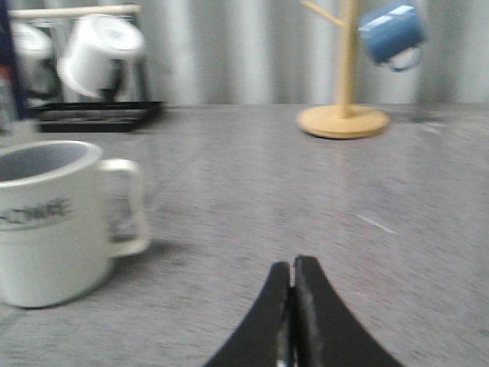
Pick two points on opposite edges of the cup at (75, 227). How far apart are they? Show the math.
Actual size ≈ 11.2 cm
Endpoints: (75, 141), (75, 296)
Apparent size = 296 − 141 = 155 px
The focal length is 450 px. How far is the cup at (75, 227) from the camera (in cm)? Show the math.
Distance = focal length × actual size / apparent size = 450 × 11.2 / 155 = 32.5 cm
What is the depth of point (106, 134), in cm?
67.0
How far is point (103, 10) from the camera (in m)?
0.681
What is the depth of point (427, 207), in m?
0.419
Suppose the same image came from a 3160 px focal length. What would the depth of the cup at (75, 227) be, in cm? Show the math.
Distance = focal length × actual size / apparent size = 3160 × 11.2 / 155 = 228.3 cm
